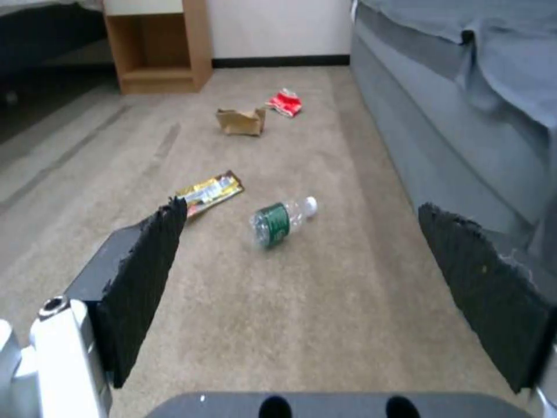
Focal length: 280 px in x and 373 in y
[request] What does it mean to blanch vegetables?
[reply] Boil briefly, then cool in ice water
[request] Tell me if the bottle at <282, 219> is beyond 1000 millimeters from the camera.
[reply] nope
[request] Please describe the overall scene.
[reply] A gripper with two dark fingers reaches out over a beige floor in a room with a white wall. Several pieces of litter lie on the floor, with furniture around them. Grey-blue fabric hangs along the right side.
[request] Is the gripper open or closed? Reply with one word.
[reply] Open
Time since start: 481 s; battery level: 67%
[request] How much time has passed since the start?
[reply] 481 s
[request] I want to know how far the spot at pixel <78, 401> is from the bottle at <282, 219>. [mm]
[reply] 549 millimeters
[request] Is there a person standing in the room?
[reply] No, there is no person in view.
